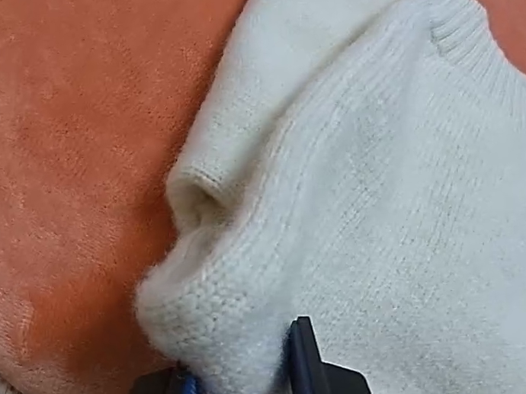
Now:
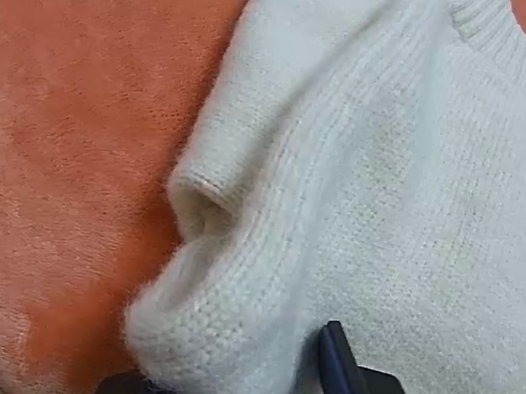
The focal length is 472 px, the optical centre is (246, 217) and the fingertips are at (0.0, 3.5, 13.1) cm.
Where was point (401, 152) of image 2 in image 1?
[381, 157]
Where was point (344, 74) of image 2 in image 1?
[333, 83]
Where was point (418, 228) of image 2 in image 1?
[396, 226]
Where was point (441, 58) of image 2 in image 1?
[420, 71]
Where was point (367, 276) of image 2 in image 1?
[350, 269]
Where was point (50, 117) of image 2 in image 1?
[55, 115]
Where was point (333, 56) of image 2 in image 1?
[322, 66]
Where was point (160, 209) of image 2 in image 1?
[157, 204]
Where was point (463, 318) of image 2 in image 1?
[439, 309]
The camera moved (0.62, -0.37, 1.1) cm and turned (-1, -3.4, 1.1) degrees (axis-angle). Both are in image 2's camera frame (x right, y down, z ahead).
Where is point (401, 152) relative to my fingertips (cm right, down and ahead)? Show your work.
Match in image 1: (381, 157)
Lens distortion: too large to triangulate
Depth by eye: about 14.9 cm
Right of the camera: about 5.1 cm
Down from the camera: about -2.2 cm
From the fingertips = (right, down, depth) - fingertips = (5.1, -2.2, 14.9) - (0.0, 3.5, 13.1) = (5.1, -5.7, 1.8) cm
Between the fingers? no
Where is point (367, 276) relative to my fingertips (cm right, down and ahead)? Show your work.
Match in image 1: (350, 269)
Lens distortion: small
Without the rotation = (350, 269) rotated by (1, 3.4, -1.1) degrees = (381, 259)
Disparity in y = 259 - 276 = -17 px
Pixels from centre = 259 - 217 = 42 px
Depth = (focal length * move down - pixels from centre * move ahead) / disparity = (472 * (-0.37) - 42 * 1.1) / (-17) = (-174.64 - 46.2) / (-17) = -220.84 / (-17) = 13.0 cm
Right of the camera = (x - centre x) * depth / focal length = (367 - 246) * 13.0 / 472 = 3.3 cm
Down from the camera = (y - centre y) * depth / focal length = (276 - 217) * 13.0 / 472 = 1.6 cm
From the fingertips = (right, down, depth) - fingertips = (3.3, 1.6, 13.0) - (0.0, 3.5, 13.1) = (3.3, -1.9, -0.1) cm
Between the fingers? maybe
